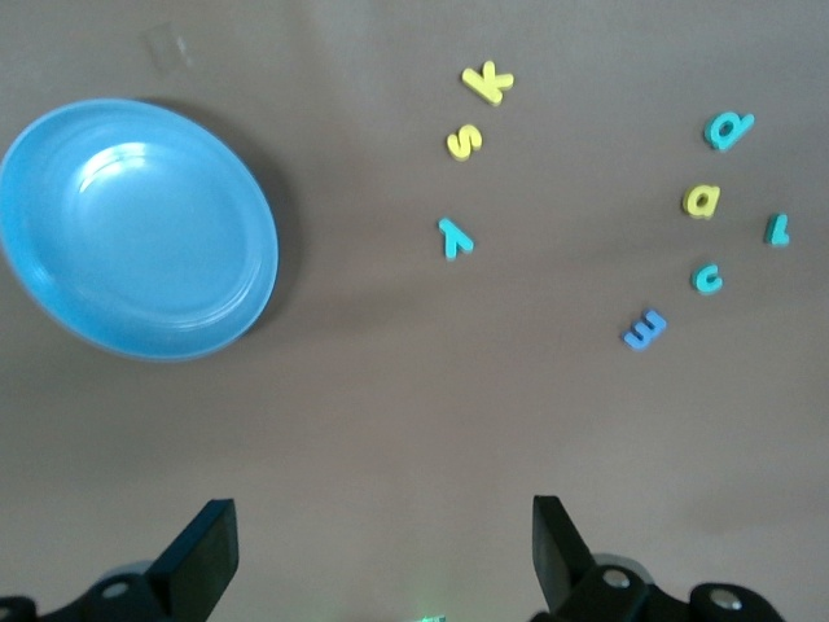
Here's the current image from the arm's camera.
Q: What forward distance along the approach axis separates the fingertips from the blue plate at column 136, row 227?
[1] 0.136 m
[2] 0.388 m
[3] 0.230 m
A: [3]
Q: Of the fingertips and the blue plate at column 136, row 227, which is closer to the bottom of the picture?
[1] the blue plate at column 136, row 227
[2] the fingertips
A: [2]
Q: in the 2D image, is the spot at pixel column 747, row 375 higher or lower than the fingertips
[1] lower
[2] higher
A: [2]
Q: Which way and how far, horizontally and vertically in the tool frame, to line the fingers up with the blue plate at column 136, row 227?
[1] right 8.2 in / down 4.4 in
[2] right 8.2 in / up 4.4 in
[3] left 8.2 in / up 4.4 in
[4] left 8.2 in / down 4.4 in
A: [3]
